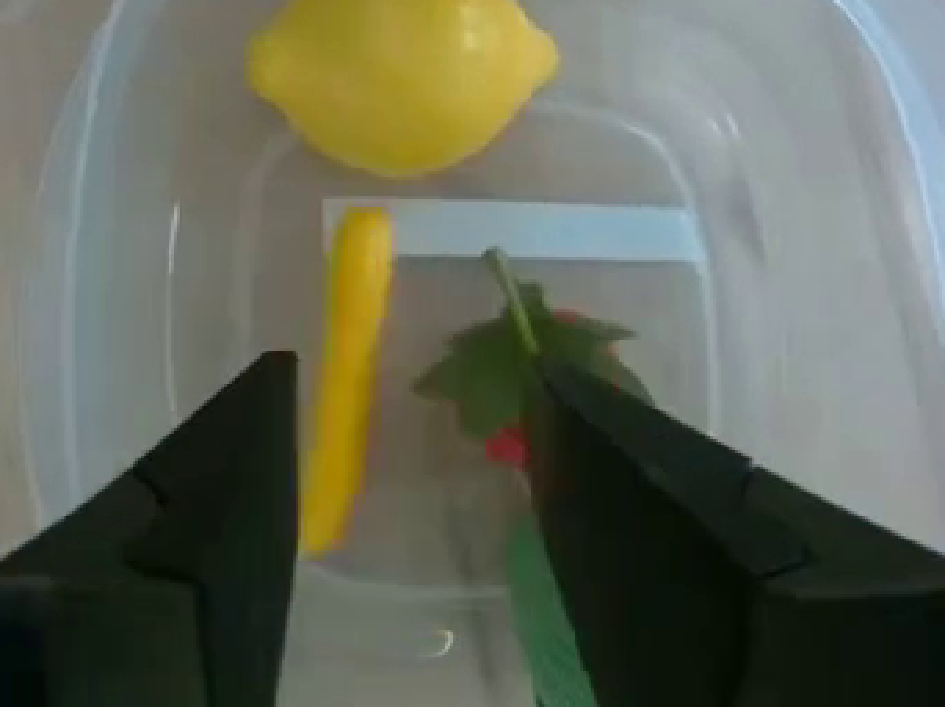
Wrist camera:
[request] The yellow banana located at column 346, row 379: still ahead of the fingertips after they advance 1 inch in the direction they face?
[A] Yes
[B] No
[reply] [A]
[request] Please report the distance between the lens and the yellow lemon located at column 396, row 56.
[A] 6.0 inches
[B] 11.0 inches
[reply] [A]
[request] Find the gripper-frame vertical offset from the pointing axis to the yellow lemon located at column 396, row 56.
[A] 1.2 inches down
[B] 1.2 inches up
[reply] [B]
[request] Please say whether the yellow banana located at column 346, row 379 lies to the right of the robot's hand.
[A] Yes
[B] No
[reply] [B]
[request] how much do we shift the wrist sideways to center the fingers on the yellow lemon located at column 396, row 56
Give it in inches.
[reply] 0.1 inches to the left
